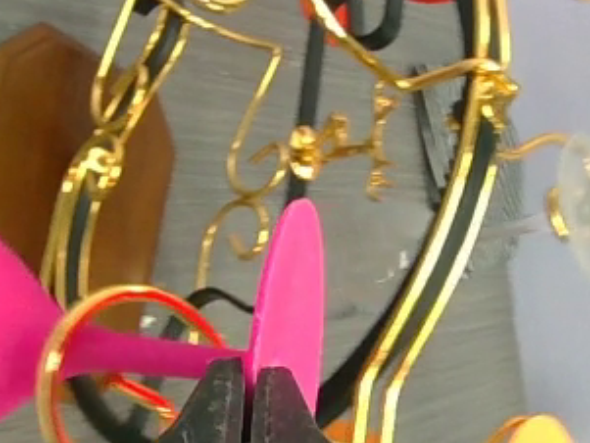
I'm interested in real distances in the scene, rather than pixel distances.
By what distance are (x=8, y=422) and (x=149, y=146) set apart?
19.7 centimetres

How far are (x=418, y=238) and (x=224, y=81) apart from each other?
0.266m

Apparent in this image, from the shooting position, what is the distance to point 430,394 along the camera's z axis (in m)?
0.721

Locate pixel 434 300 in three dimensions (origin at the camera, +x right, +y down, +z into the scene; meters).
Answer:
(0.048, 0.028, 0.265)

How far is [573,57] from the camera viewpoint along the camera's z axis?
0.900m

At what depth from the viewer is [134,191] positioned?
49.0 centimetres

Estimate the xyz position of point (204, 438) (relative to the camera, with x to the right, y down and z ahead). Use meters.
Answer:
(-0.012, 0.029, 0.099)

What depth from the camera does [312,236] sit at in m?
0.173

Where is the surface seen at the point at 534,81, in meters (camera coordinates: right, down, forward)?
(0.278, -0.162, 0.928)

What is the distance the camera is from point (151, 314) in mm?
497

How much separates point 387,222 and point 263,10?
0.716 feet

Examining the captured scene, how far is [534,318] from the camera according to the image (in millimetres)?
914

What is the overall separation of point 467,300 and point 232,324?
33.8 centimetres

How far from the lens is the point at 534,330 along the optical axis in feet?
3.000

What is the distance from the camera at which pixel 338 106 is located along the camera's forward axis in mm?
690

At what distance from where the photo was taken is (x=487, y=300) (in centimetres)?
83.0

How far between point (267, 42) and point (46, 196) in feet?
0.851
